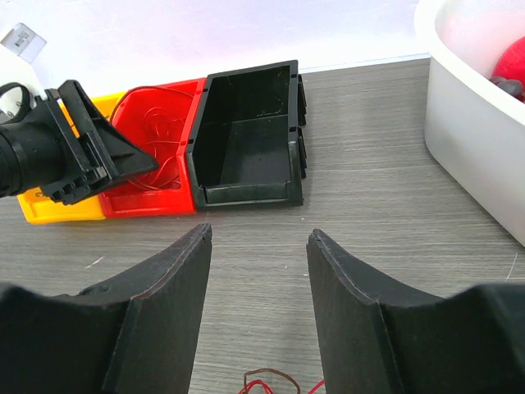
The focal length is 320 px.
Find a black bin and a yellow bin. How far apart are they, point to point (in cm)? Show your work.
Black bin: pixel (244, 149), depth ≈ 42.9 cm
Yellow bin: pixel (41, 211), depth ≈ 40.4 cm
Gap across the image ≈ 27.0 cm
Depth gap = 42.9 − 40.4 = 2.5 cm
Straight-line distance = √(gap across the image² + depth gap²) = √(27.0² + 2.5²) = 27.1 cm
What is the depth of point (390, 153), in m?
0.373
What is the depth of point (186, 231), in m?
0.379
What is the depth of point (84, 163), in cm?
27.7
